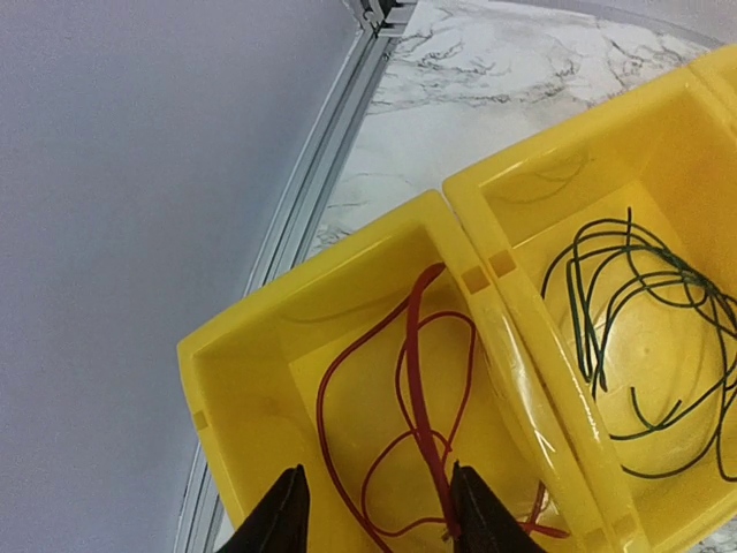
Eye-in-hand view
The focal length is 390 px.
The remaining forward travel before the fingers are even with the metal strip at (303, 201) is 8.6 inches.
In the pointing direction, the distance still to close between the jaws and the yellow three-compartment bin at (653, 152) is 3.7 inches.
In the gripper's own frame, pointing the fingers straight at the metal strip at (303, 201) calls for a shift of 2.2 inches left and 1.0 inches up.
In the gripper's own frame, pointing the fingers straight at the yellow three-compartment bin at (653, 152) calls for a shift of 5.1 inches right and 3.3 inches up.
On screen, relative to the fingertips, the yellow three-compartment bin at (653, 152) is higher.
